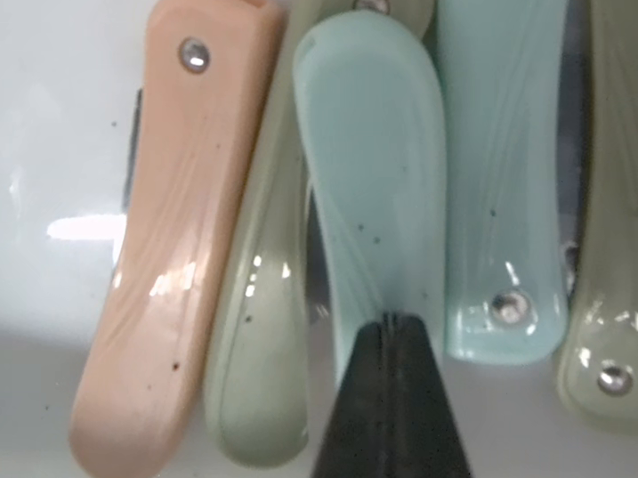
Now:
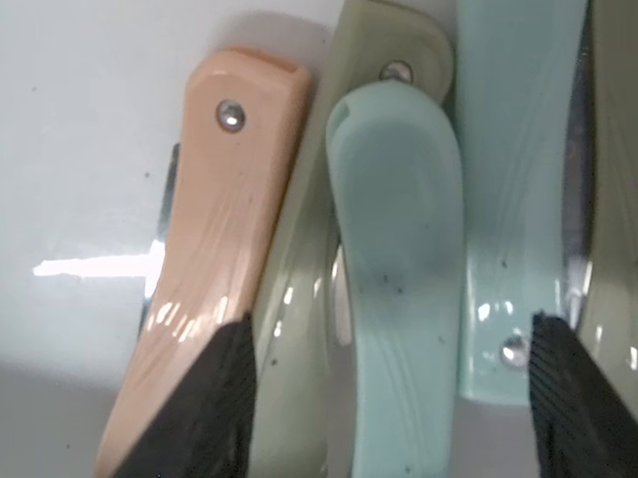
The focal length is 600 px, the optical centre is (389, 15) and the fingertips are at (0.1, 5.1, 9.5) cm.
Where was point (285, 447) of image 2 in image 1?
[263, 408]
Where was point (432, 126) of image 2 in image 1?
[406, 59]
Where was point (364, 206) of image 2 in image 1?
[334, 148]
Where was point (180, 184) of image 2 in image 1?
[144, 131]
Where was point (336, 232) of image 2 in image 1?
[308, 178]
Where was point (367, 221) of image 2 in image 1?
[339, 164]
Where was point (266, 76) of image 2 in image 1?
[230, 12]
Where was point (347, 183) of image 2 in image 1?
[315, 122]
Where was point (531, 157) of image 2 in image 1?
[521, 93]
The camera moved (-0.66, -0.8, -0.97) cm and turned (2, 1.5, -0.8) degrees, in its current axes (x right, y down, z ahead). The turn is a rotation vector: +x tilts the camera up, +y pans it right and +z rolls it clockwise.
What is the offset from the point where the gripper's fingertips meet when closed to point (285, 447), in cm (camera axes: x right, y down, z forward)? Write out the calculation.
Match in image 1: (263, 408)
Lens distortion: small
Corrected for the turn = (263, 408) rotated by (-2, -1.5, 0.8) degrees = (237, 439)
Shift in x = 237 - 285 = -48 px
Pixels from centre = 237 - 389 = -152 px
Depth = (focal length · move right - pixels from centre · move ahead) / shift = (600 · (-0.66) - (-152) · (-0.97)) / (-48) = (-396 - 147.44) / (-48) = -543.44 / (-48) = 11.3 cm
Right of the camera ≈ -2.0 cm
Down from the camera ≈ 7.6 cm
From the fingertips = (right, down, depth) - fingertips = (-2.0, 7.6, 11.3) - (0.1, 5.1, 9.5) = (-2.1, 2.5, 1.8) cm
If I closed now, would that point be between the fingertips? no
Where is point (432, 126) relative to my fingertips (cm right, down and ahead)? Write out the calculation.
Match in image 1: (406, 59)
Lens distortion: small, but non-square pixels can throw off triangulation
Depth by eye ≈ 10.2 cm
Right of the camera = (x - centre x) · depth / focal length = (432 - 389) · 10.2 / 600 = 0.7 cm
Down from the camera = (y - centre y) · depth / focal length = (126 - 15) · 10.2 / 600 = 1.9 cm
From the fingertips = (right, down, depth) - fingertips = (0.7, 1.9, 10.2) - (0.1, 5.1, 9.5) = (0.6, -3.2, 0.7) cm
If I closed now, would that point be between the fingertips? no
